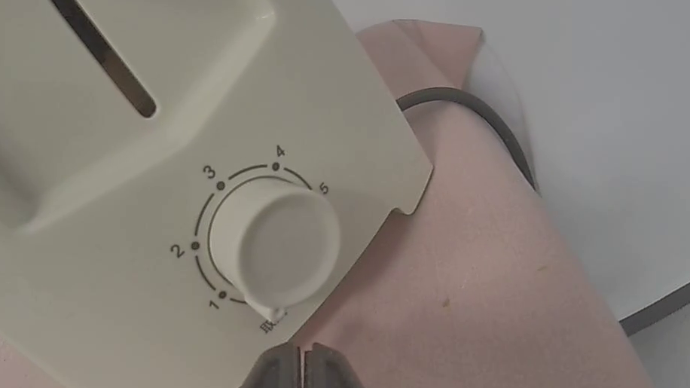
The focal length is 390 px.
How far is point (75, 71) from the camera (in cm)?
7.4
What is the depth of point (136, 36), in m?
0.080
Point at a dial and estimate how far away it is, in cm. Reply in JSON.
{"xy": [276, 244], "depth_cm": 8.5}
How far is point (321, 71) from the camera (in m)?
0.104
